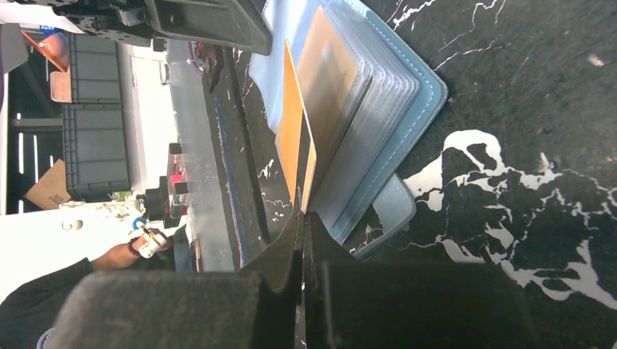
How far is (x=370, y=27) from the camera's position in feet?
0.43

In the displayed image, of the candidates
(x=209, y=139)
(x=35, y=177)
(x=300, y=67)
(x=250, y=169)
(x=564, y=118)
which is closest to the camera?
(x=564, y=118)

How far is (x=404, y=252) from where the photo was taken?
0.433 feet

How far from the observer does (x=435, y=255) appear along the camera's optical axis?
0.12m

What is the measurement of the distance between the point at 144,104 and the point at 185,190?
6.003 feet

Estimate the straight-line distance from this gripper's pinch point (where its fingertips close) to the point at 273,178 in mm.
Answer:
112

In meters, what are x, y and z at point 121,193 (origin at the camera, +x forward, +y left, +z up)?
(2.041, 1.219, -0.100)

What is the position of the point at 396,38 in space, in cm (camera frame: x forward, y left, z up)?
(12.1, -3.4, 5.4)

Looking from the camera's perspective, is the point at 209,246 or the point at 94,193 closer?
the point at 209,246

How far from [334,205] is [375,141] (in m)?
0.05

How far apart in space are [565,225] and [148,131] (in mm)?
2498

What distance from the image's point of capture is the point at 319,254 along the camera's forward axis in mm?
89

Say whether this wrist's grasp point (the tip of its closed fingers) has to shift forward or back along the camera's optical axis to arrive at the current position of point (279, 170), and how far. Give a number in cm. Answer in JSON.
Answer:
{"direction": "forward", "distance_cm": 9.5}

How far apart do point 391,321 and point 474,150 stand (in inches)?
3.38

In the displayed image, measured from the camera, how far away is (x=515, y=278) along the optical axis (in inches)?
3.63

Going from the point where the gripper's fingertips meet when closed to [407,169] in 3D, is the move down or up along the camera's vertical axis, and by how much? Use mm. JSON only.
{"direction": "up", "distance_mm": 22}

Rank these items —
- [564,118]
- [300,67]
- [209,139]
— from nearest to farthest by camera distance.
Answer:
[564,118]
[300,67]
[209,139]

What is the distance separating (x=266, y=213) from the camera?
0.28 meters

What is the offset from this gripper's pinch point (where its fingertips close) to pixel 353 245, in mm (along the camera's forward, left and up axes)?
(16, -25, -16)

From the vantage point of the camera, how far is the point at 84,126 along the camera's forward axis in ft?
6.80

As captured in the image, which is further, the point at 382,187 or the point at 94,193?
the point at 94,193

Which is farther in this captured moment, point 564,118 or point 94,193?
point 94,193

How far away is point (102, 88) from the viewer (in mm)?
2214

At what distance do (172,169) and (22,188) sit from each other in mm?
2010

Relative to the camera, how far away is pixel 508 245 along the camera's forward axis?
93 millimetres

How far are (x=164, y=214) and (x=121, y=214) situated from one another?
0.451ft

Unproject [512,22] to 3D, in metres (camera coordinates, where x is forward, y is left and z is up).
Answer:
(0.086, -0.056, 0.043)
